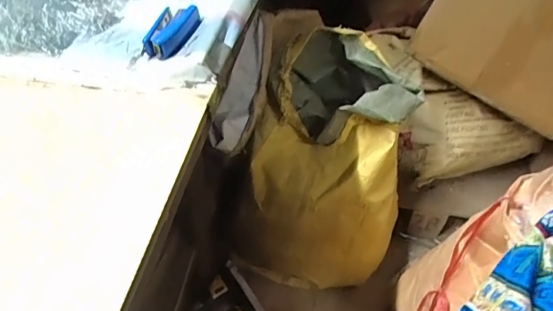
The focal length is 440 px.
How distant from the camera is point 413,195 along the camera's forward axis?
3.627 ft

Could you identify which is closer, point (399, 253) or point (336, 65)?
point (336, 65)

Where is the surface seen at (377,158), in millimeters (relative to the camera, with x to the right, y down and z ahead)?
(192, 5, 846)

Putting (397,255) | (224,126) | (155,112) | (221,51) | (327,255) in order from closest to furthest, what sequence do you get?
(155,112) → (221,51) → (224,126) → (327,255) → (397,255)

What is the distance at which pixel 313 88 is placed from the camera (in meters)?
0.996

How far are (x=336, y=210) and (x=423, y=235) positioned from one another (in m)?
0.378

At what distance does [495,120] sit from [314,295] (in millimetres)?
578

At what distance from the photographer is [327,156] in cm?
91.9

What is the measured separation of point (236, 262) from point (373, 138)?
44.0 cm

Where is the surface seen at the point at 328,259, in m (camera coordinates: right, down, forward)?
(0.114, 0.227, 0.969)

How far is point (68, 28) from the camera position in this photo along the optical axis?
512 mm

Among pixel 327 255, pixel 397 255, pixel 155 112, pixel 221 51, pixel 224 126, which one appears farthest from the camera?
pixel 397 255

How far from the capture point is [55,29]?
50.3cm

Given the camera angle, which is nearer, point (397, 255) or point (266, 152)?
point (266, 152)

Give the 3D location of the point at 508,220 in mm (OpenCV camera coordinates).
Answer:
(292, 82, 555)

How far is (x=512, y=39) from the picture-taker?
92.1 centimetres

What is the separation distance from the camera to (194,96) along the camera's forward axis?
438mm

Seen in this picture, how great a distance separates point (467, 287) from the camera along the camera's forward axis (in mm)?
683

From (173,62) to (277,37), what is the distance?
0.585 metres

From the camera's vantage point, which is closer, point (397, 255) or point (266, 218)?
point (266, 218)

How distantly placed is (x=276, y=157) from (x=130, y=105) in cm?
50.5

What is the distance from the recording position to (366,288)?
105.2 cm

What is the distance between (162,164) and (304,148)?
1.679 feet
